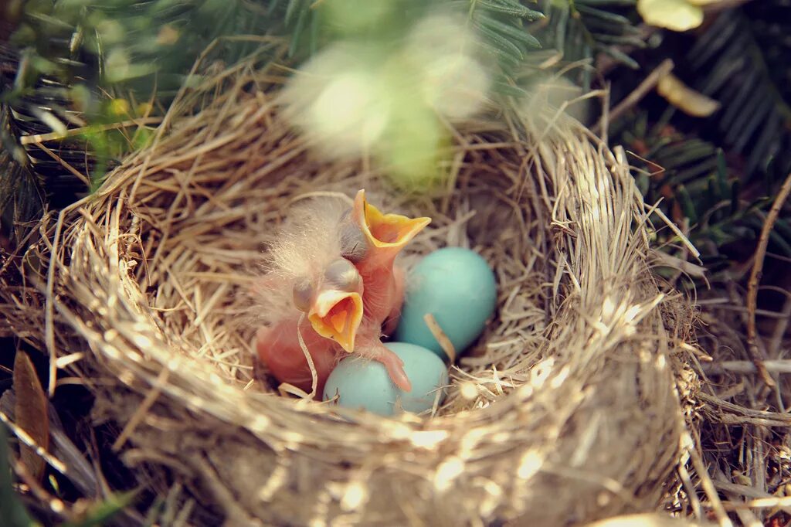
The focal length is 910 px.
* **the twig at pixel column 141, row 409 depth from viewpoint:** 7.1 inches
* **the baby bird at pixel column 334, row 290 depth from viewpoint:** 8.2 inches
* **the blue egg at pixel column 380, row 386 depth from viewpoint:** 8.4 inches
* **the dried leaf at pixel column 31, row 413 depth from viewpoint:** 7.6 inches
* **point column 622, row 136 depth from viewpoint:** 9.9 inches
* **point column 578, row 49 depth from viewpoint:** 9.5 inches
